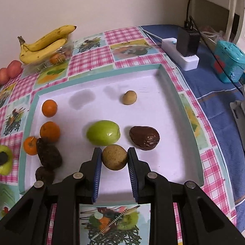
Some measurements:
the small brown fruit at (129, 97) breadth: 1 inch
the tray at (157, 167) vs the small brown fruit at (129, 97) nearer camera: the tray
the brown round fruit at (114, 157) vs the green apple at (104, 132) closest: the brown round fruit
